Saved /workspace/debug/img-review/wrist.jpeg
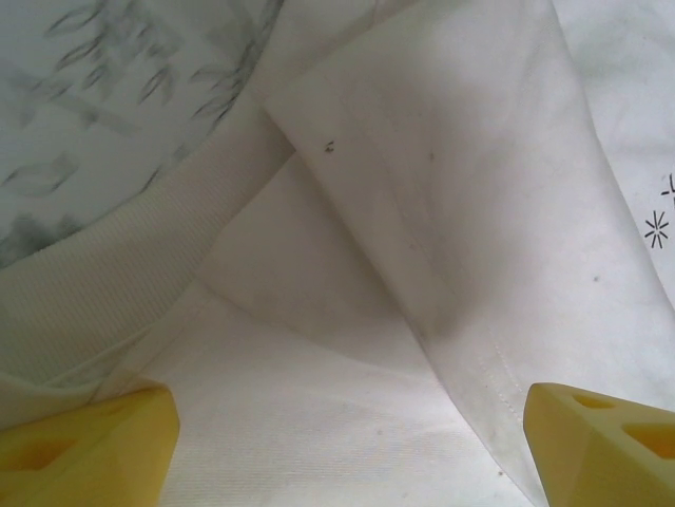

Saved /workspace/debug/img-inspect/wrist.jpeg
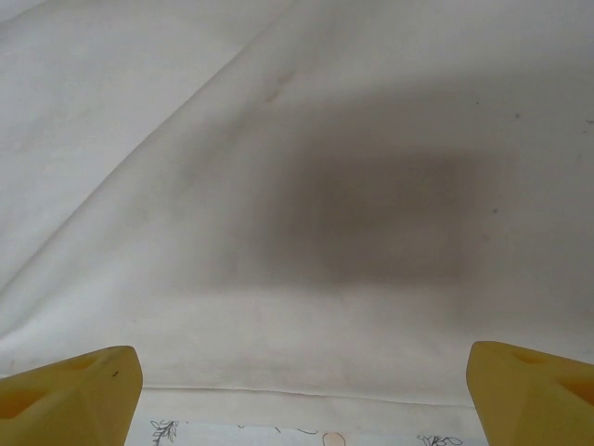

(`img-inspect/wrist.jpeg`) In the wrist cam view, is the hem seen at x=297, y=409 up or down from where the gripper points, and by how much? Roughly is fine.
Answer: down by 7 centimetres
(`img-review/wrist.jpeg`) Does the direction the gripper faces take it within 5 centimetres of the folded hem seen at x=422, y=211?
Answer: yep
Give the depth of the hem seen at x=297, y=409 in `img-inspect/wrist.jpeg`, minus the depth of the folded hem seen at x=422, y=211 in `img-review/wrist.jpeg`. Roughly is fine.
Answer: 3 centimetres
